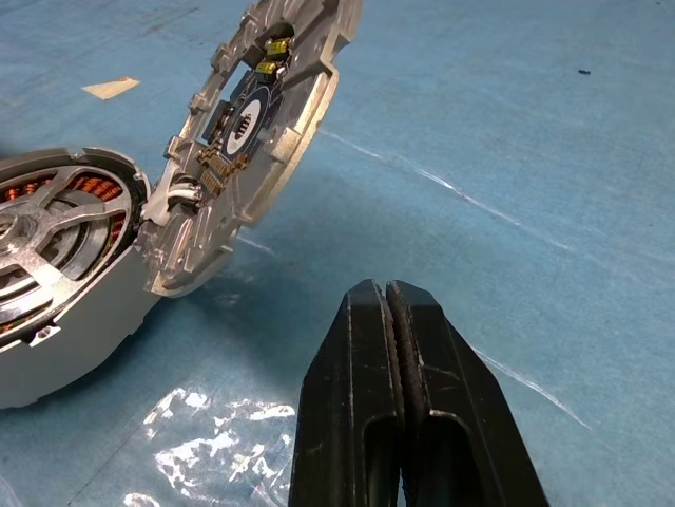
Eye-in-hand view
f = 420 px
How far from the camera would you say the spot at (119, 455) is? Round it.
13 centimeters
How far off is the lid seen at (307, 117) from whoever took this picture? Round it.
8 centimeters
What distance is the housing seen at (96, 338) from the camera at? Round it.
13 centimeters
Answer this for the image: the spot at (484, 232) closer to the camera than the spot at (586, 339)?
nope
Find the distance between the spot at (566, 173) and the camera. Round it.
18 centimeters
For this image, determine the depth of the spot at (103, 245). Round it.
14 centimeters
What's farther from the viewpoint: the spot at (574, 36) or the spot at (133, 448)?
the spot at (574, 36)
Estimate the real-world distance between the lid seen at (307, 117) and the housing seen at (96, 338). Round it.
10 centimeters
